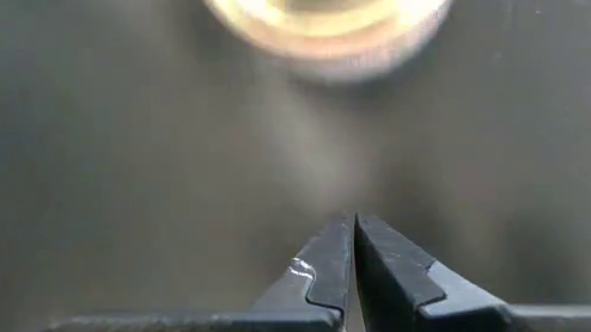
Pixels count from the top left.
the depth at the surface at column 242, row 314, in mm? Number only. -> 37
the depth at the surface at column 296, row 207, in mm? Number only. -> 151
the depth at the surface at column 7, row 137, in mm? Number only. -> 193
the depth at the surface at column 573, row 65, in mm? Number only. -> 130
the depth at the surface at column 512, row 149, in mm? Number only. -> 133
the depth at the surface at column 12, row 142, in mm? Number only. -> 192
